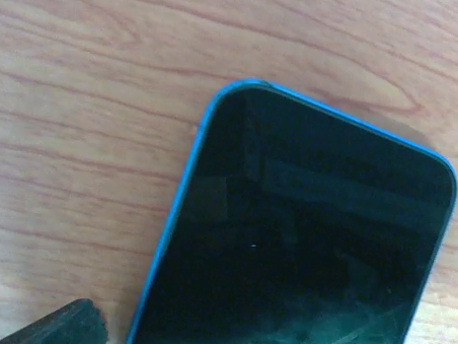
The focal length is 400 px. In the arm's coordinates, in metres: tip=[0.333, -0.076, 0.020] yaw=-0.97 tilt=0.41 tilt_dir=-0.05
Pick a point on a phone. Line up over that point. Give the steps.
Phone: at (308, 220)
Spot straight below the gripper: (282, 311)
Gap right in the picture ~ 0.007 m
Gap up in the picture ~ 0.024 m
Picture right, in the arm's axes = (cos(yaw), sin(yaw)) = (cos(-0.97), sin(-0.97)) = (0.565, -0.825)
Picture up, in the arm's axes = (-sin(yaw), cos(yaw)) = (0.825, 0.565)
Move = gap right * picture right + gap up * picture up = 0.007 * (0.565, -0.825) + 0.024 * (0.825, 0.565) = (0.024, 0.008) m
New position = tip + move = (0.333, -0.076) + (0.024, 0.008) = (0.357, -0.068) m
Distance to move = sqrt(0.024**2 + 0.008**2) = 0.025 m
Lined up already (within 0.02 m)? 0.025 >= 0.02, so no
